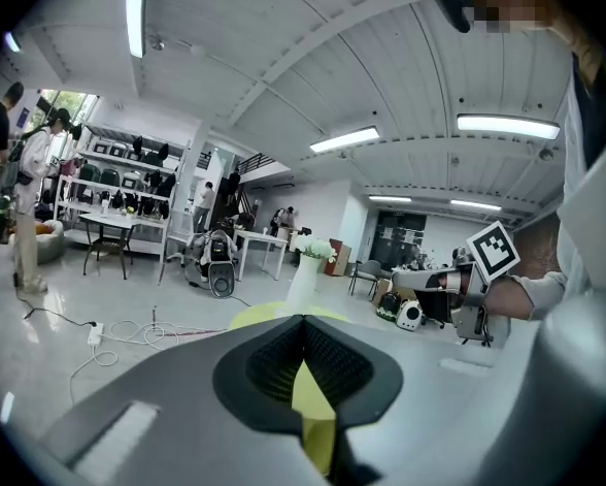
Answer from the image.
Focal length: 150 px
Next, the distance between the surface at (260,137) and the surface at (402,217). Report lengths in m.
Answer: Straight line: 4.85 metres.
Is it the surface at (197,235) or the surface at (355,177) that's farther from the camera?
Answer: The surface at (355,177) is further away.
How far does the camera sit from the surface at (402,217) in m?
Answer: It's 4.71 metres away.
what depth is the surface at (260,137) at
Report lengths in m.
Answer: Looks like 3.00 metres.
Tell me the distance between the surface at (197,235) and the surface at (355,177). Report lengths in m.
Answer: The distance is about 4.02 metres.
Quick one: depth of the surface at (250,319) in m?
Answer: About 0.45 metres from the camera.
Tell me the distance from the viewpoint to the surface at (357,239). Report lengths in m.
Answer: 4.85 metres.
